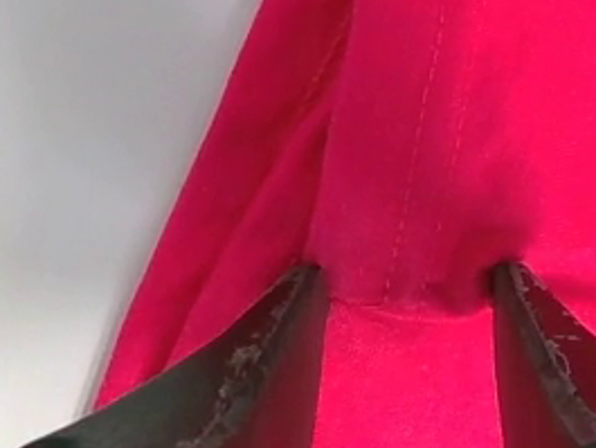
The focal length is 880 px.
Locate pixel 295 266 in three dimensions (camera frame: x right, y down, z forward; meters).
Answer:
(0.000, 0.007, 0.142)

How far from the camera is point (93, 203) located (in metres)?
0.143

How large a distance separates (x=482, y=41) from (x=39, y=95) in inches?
2.62

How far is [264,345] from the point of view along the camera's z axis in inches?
4.23

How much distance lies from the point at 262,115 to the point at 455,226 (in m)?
0.036

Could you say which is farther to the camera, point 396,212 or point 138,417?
point 396,212

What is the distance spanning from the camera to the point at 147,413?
0.088 meters

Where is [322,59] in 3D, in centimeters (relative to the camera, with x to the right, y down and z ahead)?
(0.4, -2.5, 13.3)

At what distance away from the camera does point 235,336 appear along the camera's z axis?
11.1cm

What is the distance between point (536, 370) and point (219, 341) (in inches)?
1.51

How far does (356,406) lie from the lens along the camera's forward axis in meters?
0.159

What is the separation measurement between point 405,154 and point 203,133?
0.103 feet

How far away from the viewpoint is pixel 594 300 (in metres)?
0.148

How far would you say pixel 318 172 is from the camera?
0.456 ft

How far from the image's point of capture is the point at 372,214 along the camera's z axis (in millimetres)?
140

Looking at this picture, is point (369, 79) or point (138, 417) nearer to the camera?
point (138, 417)

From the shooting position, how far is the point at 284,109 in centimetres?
13.6

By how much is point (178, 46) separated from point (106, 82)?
0.48 inches

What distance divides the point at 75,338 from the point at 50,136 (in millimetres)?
35

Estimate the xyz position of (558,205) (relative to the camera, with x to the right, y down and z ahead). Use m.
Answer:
(0.043, -0.003, 0.141)
